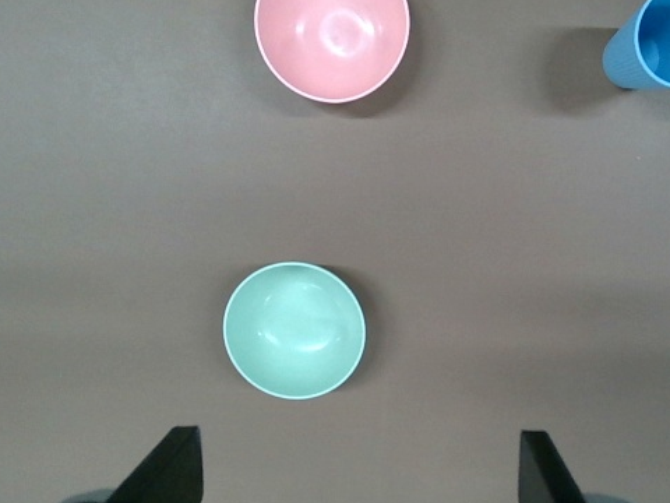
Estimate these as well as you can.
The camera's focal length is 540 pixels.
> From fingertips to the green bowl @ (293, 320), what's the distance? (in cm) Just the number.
41.0
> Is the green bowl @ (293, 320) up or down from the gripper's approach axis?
down
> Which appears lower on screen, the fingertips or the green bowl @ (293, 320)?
the fingertips
